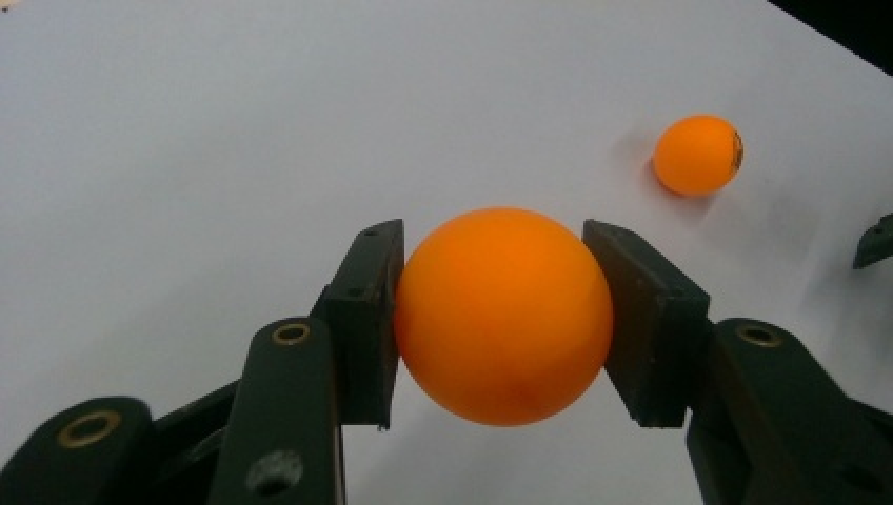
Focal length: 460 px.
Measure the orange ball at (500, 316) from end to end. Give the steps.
Actual size: about 4.2 cm
Edges: (394, 316), (611, 316)
Size in the image = 611 - 394 = 217 px
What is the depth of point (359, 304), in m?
0.077
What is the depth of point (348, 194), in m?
0.205
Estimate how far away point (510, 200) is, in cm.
22.1
